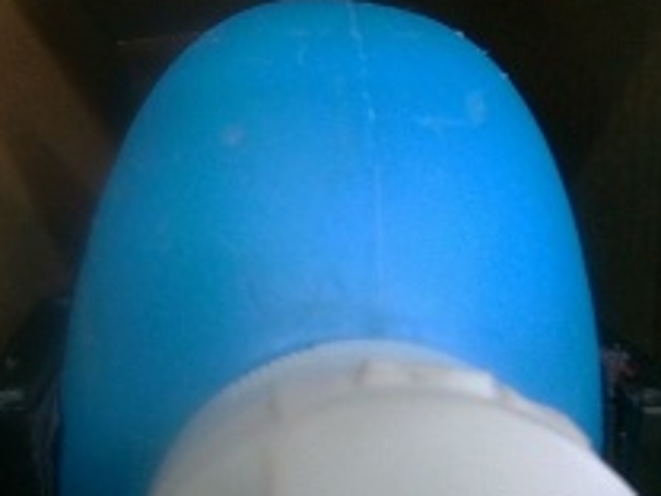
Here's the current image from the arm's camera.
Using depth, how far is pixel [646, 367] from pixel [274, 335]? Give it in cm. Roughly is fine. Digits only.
5
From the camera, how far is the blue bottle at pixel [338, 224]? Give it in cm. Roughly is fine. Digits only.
7
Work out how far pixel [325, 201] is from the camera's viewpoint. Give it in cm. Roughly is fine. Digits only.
7
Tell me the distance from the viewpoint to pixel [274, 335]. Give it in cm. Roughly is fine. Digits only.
7
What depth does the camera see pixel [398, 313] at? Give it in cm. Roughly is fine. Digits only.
7
